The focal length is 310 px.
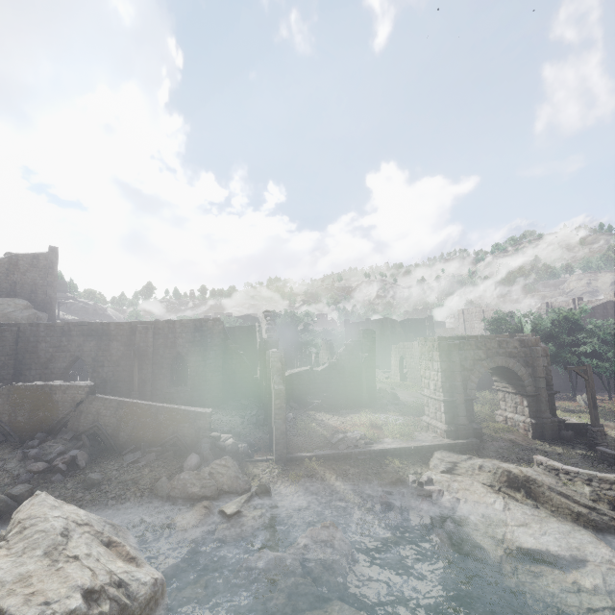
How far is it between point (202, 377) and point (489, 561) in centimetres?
2188

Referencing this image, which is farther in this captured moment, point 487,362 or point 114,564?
point 487,362

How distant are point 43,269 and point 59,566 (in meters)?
59.8

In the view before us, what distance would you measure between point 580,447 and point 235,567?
19.7 meters

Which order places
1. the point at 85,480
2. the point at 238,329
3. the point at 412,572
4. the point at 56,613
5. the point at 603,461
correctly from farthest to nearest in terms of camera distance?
1. the point at 238,329
2. the point at 603,461
3. the point at 85,480
4. the point at 412,572
5. the point at 56,613

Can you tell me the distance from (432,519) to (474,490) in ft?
8.54

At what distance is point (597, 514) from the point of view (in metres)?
11.3

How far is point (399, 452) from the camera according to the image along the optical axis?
16.9 meters

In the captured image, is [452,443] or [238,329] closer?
[452,443]

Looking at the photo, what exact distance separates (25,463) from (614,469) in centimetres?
2703

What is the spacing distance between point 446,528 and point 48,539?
42.8 feet

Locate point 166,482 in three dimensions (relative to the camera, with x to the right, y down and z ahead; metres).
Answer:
(-6.09, 7.58, 13.30)

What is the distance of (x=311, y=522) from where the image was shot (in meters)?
12.5

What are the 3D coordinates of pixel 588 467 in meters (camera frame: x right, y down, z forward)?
(13.18, 7.50, 14.41)

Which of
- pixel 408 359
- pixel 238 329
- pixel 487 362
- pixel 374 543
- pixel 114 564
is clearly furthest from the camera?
pixel 408 359

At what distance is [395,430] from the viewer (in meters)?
19.4

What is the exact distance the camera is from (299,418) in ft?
70.6

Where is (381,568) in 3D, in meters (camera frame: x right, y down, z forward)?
(2.61, 9.13, 10.76)

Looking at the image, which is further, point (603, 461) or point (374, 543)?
point (603, 461)

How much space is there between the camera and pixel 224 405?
82.1 ft

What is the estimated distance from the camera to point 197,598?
9375 mm

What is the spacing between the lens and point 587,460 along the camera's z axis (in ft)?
51.3

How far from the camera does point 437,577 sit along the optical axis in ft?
34.3
